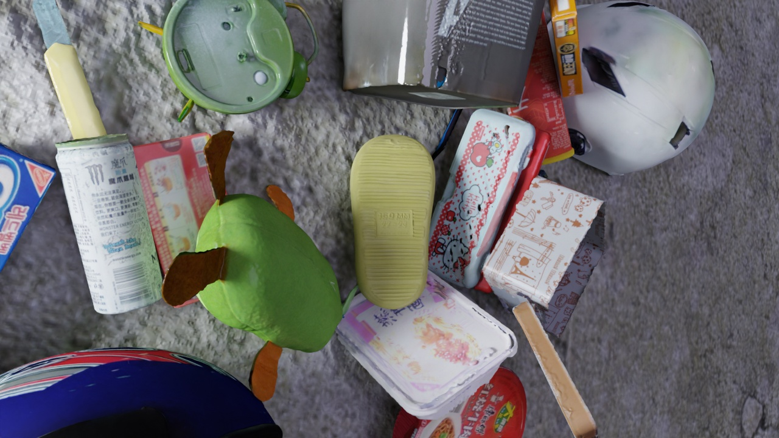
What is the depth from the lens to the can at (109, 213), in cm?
47.4
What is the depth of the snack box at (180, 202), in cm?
52.8
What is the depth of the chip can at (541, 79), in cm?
69.8
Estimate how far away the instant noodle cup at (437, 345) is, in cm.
59.1
